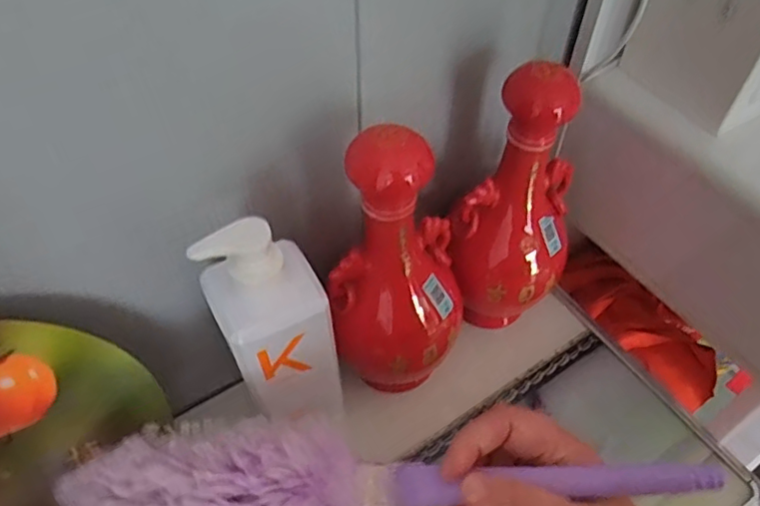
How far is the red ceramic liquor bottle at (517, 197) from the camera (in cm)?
44.3
